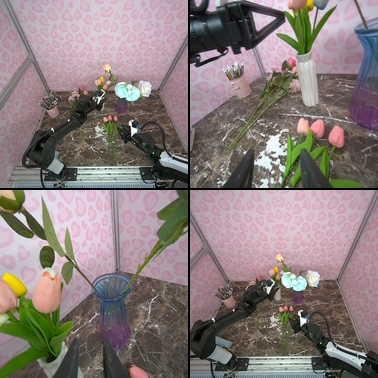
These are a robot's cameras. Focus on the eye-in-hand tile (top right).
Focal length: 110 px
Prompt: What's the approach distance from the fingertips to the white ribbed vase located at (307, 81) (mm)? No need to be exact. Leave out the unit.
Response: 265

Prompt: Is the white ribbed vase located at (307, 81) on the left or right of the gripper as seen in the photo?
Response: right

